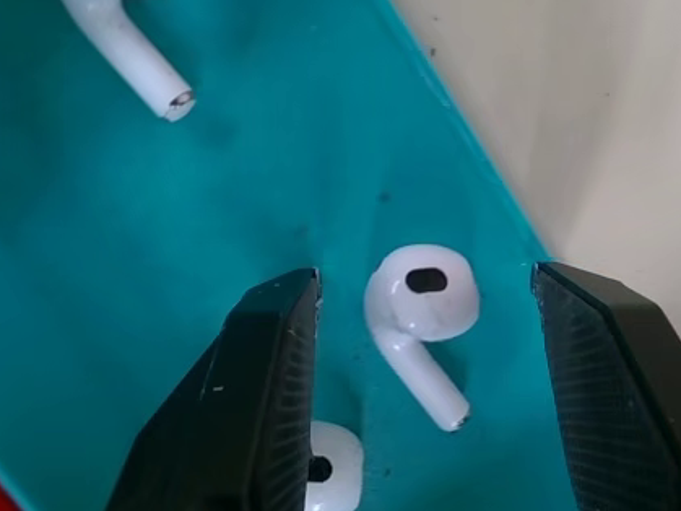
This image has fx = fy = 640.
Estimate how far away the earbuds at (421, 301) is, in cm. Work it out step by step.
Physical span ~ 2.9 cm
Endpoints: (421, 244), (421, 406)
Span in pixels = 406 - 244 = 162 px
Depth = focal length * physical span / span in pixels = 640 * 2.9 / 162 = 11.5 cm
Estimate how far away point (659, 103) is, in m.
0.13
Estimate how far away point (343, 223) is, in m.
0.12
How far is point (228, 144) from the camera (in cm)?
11.2
